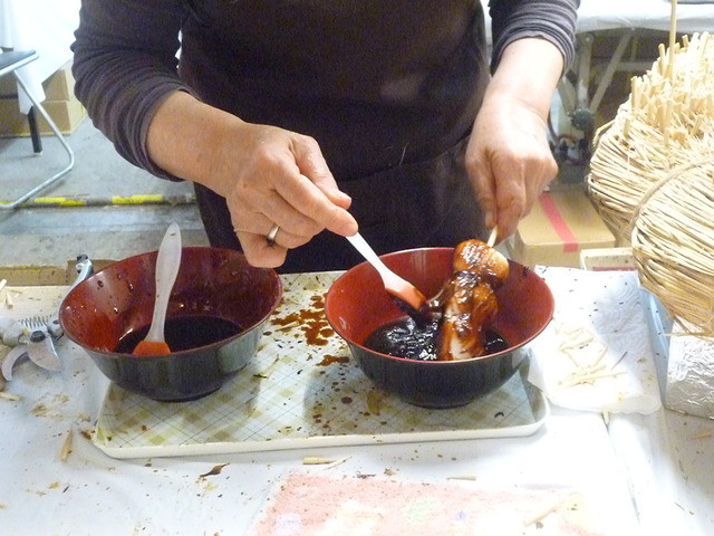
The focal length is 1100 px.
Q1. Is the white cloth at x=596, y=344's width under 6 cm? Reply YES or NO.
A1. NO.

Q2. Length of the checkered mat?
A2. 35.1 cm.

Q3. Guess how far the white cloth at x=596, y=344 is from the lens.
A3. 94.7 cm.

Q4. What's the distance between the white cloth at x=596, y=344 and the checkered mat at x=304, y=400?
A4. 25.8 cm.

